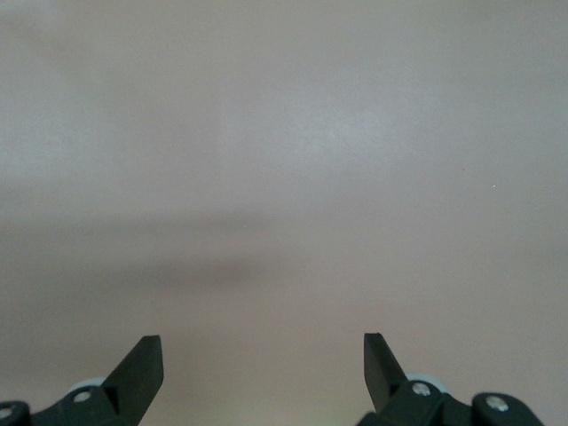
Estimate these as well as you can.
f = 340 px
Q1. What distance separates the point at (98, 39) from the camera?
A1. 59.1 cm

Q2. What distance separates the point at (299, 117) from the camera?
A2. 61.2 cm

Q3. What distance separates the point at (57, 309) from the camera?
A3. 66.3 cm

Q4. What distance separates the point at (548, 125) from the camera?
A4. 61.6 cm

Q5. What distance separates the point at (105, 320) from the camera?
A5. 66.7 cm

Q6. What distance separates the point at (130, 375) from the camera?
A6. 11.9 cm

